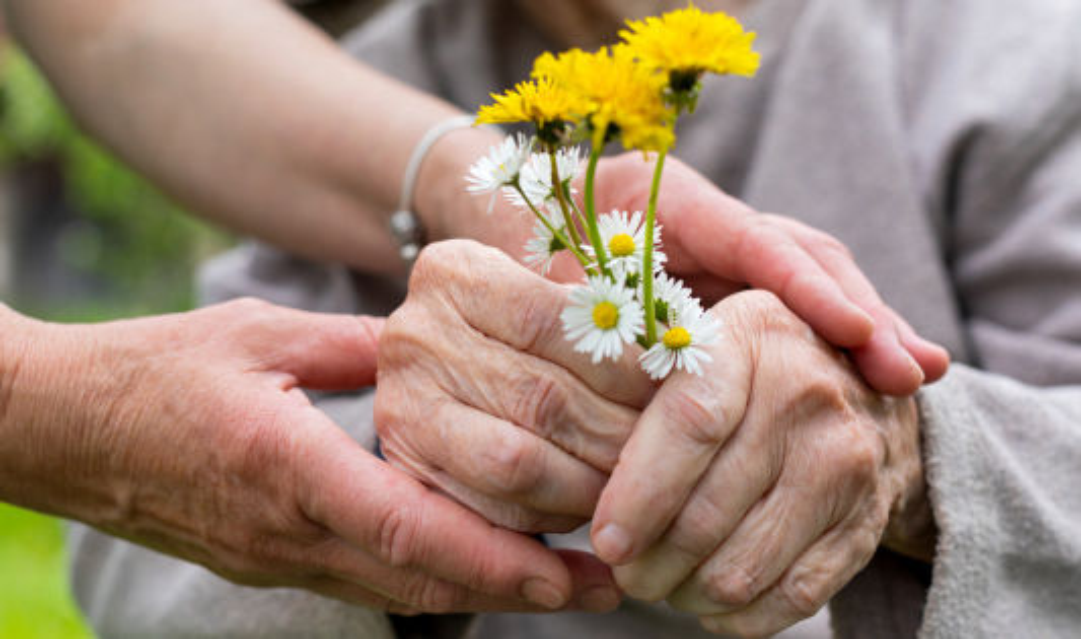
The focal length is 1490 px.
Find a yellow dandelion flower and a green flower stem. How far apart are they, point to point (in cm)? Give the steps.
Yellow dandelion flower: pixel (613, 94), depth ~ 39.0 cm
Green flower stem: pixel (650, 254), depth ~ 41.7 cm
Difference across the image ~ 4.2 cm
Depth difference = 41.7 - 39.0 = 2.7 cm
Total distance = sqrt(difference across the image**2 + depth difference**2) = sqrt(4.2**2 + 2.7**2) = 5.0 cm
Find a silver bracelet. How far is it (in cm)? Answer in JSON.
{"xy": [404, 211], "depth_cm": 63.7}
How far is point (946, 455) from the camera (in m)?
0.50
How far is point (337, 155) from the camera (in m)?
0.66
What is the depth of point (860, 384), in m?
0.48
